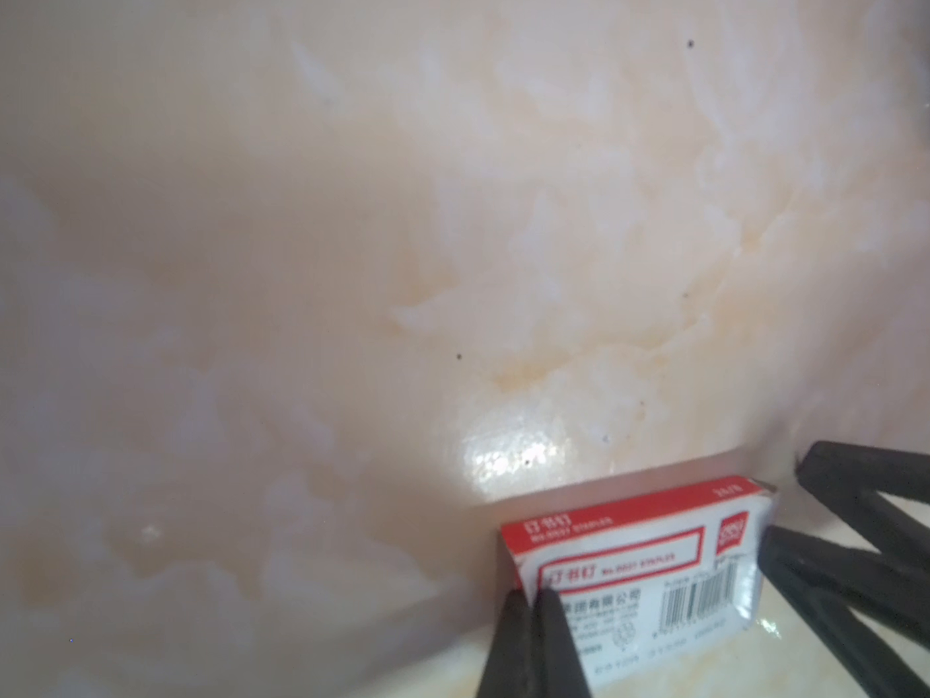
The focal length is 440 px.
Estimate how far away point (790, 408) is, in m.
0.125
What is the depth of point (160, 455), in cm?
6.8
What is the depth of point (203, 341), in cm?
6.7
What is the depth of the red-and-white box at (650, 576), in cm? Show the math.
Actual size ≈ 4.0 cm
Edge pixels: (633, 498), (668, 656)
Size in the image = √((668 - 633)² + (656 - 498)²) = 162 px
Depth = focal length · actual size / size in the image = 440 · 4.0 / 162 = 10.9 cm
